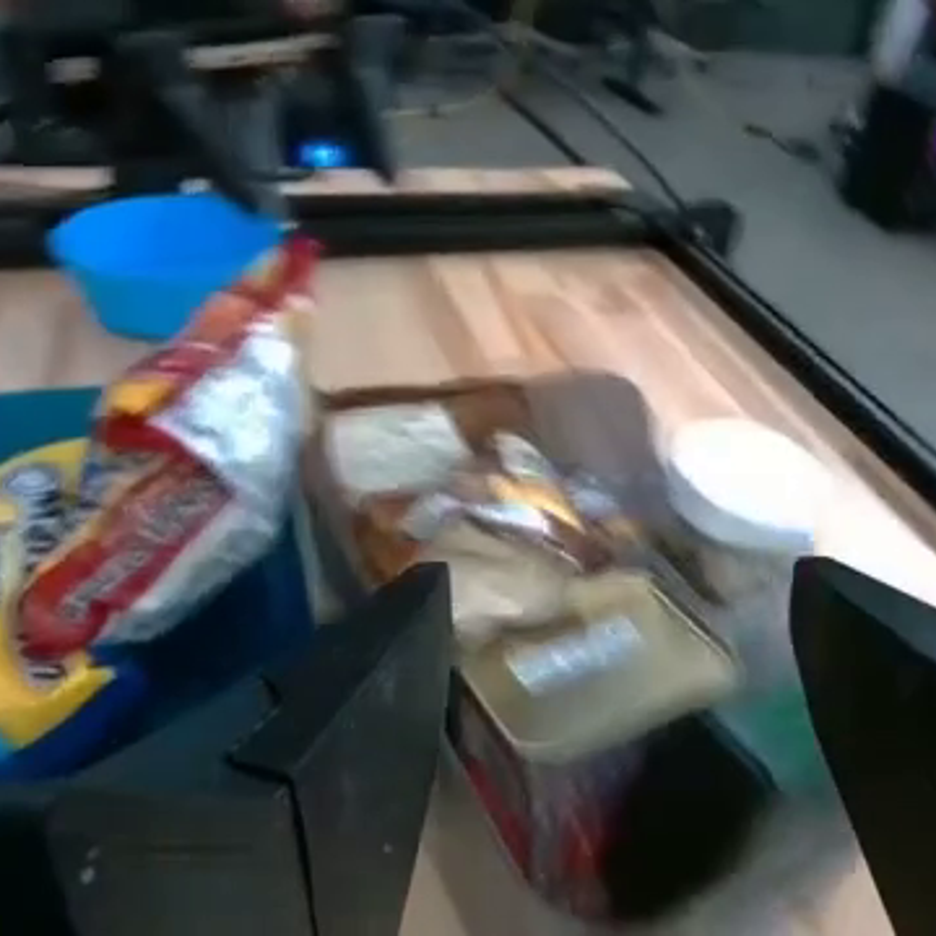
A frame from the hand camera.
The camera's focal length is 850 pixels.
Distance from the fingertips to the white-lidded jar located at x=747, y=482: 0.139 metres.
